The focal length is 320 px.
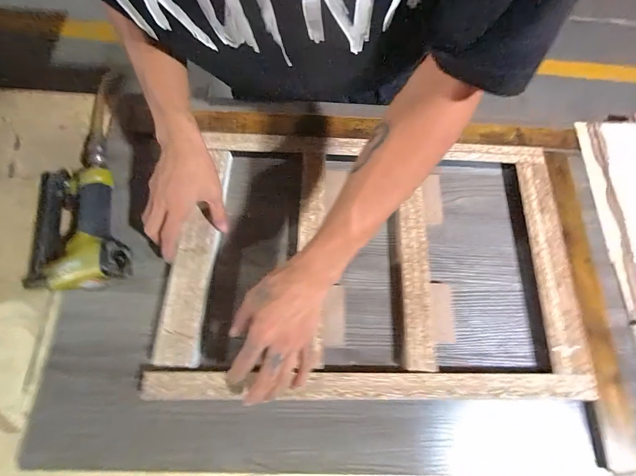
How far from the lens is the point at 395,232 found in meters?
0.489

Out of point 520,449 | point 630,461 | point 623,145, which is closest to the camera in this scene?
point 630,461

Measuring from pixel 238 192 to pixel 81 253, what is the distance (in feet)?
0.732

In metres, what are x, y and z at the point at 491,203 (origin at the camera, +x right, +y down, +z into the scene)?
(0.284, -0.056, 0.523)

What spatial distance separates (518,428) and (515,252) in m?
0.287

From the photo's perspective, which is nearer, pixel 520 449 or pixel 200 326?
pixel 200 326

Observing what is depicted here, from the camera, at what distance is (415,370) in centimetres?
40.8

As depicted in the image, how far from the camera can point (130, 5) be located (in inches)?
11.72

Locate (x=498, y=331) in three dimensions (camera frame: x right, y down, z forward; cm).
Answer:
(25.4, 13.2, 45.0)

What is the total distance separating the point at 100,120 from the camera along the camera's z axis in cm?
54.1

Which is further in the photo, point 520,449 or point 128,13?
point 520,449

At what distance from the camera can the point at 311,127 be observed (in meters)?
0.541

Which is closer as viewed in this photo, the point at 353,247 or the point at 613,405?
the point at 353,247

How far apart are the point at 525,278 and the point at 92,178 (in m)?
0.662

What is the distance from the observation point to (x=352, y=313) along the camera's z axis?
44.1cm

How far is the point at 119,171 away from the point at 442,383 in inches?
22.08

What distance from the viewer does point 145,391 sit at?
1.272ft

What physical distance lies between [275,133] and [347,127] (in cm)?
12.1

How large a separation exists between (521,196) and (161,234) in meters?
0.537

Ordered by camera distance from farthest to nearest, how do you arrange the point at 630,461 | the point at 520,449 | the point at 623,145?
1. the point at 623,145
2. the point at 520,449
3. the point at 630,461

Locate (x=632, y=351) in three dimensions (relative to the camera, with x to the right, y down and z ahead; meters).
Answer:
(0.445, 0.161, 0.454)

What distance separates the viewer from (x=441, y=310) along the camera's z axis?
0.445 meters

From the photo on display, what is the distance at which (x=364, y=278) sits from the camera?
0.461 m
